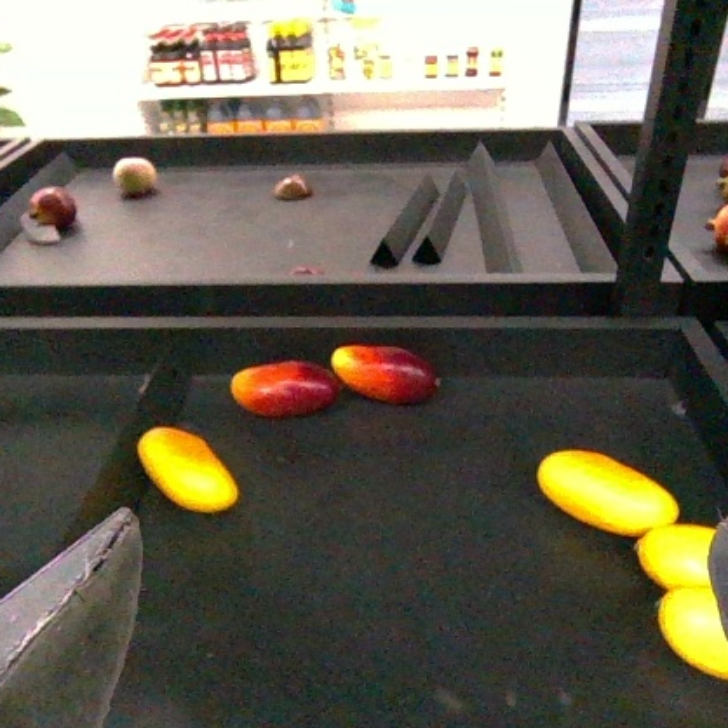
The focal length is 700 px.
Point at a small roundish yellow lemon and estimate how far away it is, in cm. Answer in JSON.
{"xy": [690, 620], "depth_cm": 50.5}
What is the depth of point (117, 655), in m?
0.09
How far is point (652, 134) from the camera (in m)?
0.72
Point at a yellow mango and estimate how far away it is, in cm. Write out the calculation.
Pixel: (605, 493)
Opposite edges: (542, 460), (662, 524)
Apparent span = sqrt((662 - 542)**2 + (524 - 460)**2) = 136 px
Real span ~ 11.7 cm
Depth = focal length * real span / apparent span = 700 * 11.7 / 136 = 60.2 cm
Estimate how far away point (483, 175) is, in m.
1.40
